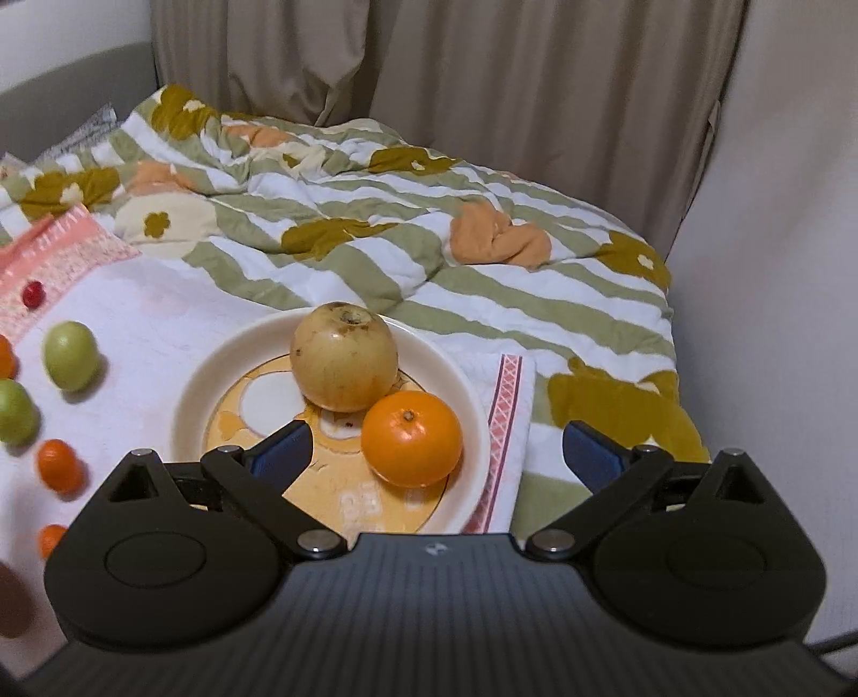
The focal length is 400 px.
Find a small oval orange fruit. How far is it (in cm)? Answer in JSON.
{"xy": [409, 434], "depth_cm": 21.1}
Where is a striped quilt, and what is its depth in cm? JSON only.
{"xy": [290, 214], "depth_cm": 76.0}
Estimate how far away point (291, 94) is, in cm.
115.3
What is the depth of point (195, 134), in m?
0.861
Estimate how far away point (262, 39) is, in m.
1.014
